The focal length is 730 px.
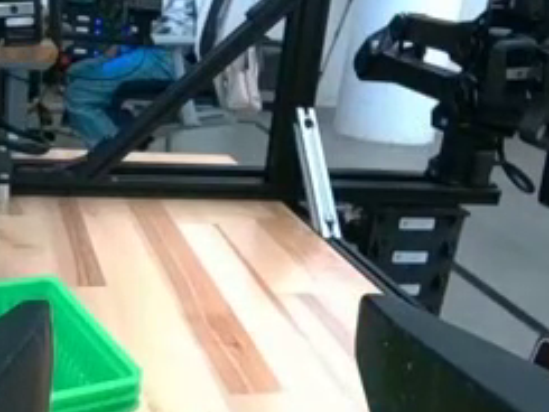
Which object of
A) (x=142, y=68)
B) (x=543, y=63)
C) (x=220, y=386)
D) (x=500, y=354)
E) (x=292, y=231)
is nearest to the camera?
(x=500, y=354)

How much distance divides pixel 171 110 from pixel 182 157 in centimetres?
14.0

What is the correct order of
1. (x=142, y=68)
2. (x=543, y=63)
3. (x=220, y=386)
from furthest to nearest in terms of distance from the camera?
1. (x=142, y=68)
2. (x=543, y=63)
3. (x=220, y=386)

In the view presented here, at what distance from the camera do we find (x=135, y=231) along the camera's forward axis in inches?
27.71

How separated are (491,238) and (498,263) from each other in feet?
0.960

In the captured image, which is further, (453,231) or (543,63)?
(453,231)

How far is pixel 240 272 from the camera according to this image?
0.652 meters

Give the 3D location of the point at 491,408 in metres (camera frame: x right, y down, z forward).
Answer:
(0.021, 0.020, 0.076)

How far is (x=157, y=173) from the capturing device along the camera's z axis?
0.864 metres

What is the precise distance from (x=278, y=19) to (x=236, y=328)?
40.8cm

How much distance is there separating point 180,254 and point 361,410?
0.263m

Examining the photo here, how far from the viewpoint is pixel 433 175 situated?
40.04 inches

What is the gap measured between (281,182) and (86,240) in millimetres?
296

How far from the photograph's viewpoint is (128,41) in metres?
2.964

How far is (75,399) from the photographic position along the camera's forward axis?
29.2 centimetres

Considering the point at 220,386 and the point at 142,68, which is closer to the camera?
the point at 220,386

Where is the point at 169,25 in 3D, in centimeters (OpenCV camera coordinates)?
(-46.2, -78.2, 311.3)

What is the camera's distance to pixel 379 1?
13.905 feet

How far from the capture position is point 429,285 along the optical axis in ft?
3.358

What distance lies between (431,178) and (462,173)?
0.041 metres

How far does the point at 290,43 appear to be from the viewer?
0.842m

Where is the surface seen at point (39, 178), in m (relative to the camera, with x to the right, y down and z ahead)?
(-0.258, -0.031, 0.766)

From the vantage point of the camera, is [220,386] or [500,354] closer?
[500,354]
